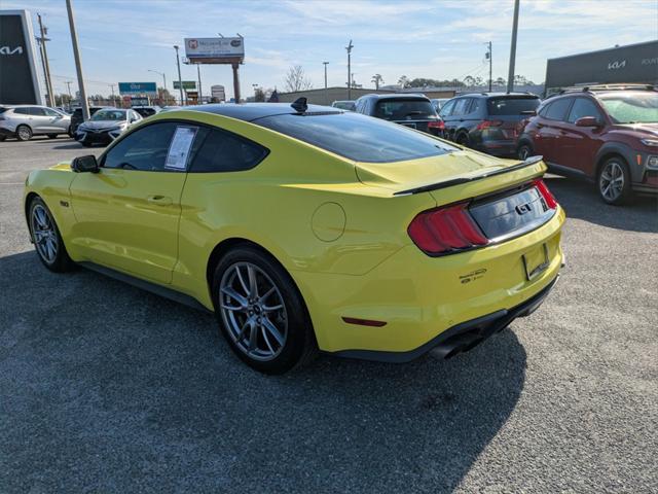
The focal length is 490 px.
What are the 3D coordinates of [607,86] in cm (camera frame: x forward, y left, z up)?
(844, -474, 273)

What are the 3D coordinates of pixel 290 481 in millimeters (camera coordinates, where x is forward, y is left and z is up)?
(2113, 165, -999)

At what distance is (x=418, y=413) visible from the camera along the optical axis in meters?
2.55

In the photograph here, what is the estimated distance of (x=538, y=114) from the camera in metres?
9.12

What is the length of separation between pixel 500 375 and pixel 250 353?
147 cm

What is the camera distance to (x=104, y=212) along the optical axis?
150 inches

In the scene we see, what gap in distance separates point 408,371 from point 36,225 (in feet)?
13.0

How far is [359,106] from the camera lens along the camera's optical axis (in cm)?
1140

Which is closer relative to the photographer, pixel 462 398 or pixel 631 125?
pixel 462 398

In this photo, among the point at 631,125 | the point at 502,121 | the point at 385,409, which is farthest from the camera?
the point at 502,121

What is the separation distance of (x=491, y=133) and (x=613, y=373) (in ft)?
27.2

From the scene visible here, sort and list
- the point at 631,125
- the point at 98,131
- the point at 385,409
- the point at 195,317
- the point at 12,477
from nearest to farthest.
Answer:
the point at 12,477, the point at 385,409, the point at 195,317, the point at 631,125, the point at 98,131

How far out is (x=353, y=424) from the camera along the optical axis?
8.11ft

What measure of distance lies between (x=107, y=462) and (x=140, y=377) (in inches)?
28.7

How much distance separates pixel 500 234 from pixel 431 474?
119 cm

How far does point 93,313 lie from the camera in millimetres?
3809

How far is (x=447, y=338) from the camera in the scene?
2.30m

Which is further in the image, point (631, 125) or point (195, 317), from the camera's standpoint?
point (631, 125)

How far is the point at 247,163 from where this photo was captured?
2918 mm

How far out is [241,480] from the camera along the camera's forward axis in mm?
2119

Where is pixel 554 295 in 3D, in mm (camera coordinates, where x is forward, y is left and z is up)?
(3979, -1815, -393)

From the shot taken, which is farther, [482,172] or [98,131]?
[98,131]

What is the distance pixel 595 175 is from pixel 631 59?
111 feet
